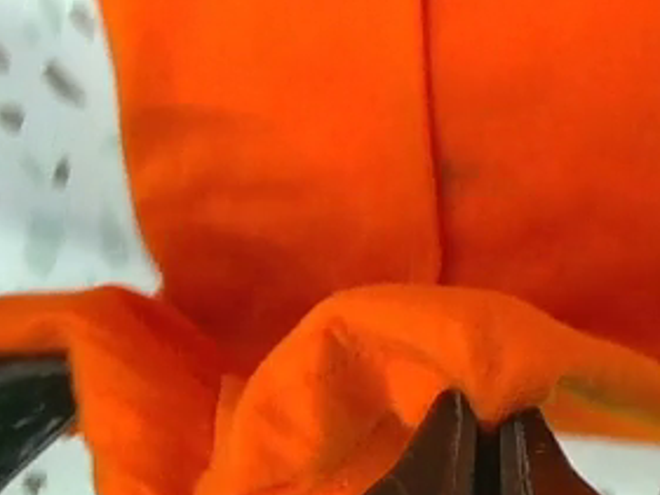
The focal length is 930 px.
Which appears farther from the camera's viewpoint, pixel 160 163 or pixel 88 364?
pixel 160 163

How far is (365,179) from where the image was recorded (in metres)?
0.24

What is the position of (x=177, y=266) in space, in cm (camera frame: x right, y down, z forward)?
(-4.5, 0.6, 29.1)

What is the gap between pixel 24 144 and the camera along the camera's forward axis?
32.7cm

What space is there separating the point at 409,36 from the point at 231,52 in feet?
0.18

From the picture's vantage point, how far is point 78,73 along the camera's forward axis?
30.0 cm

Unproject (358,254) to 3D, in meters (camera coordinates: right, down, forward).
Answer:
(0.008, 0.002, 0.253)

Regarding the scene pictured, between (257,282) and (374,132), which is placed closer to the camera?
(374,132)

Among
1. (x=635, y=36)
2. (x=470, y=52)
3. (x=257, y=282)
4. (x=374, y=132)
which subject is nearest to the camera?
(x=635, y=36)

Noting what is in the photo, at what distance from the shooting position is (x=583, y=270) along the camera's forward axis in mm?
216

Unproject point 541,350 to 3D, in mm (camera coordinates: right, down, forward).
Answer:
(32, 16, 139)

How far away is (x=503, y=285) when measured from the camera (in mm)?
230

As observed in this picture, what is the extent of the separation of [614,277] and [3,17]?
0.679ft

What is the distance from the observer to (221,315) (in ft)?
0.94

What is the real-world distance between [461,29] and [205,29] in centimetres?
7.7

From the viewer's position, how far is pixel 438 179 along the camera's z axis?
0.23 meters

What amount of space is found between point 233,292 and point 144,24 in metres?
0.08

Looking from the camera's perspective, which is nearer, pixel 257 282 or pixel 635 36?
pixel 635 36

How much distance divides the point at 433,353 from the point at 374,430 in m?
0.04

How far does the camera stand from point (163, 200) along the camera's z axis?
0.939 feet

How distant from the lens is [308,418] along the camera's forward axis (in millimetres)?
173

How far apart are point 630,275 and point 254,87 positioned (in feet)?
0.36

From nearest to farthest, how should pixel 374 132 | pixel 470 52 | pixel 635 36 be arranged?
pixel 635 36, pixel 470 52, pixel 374 132
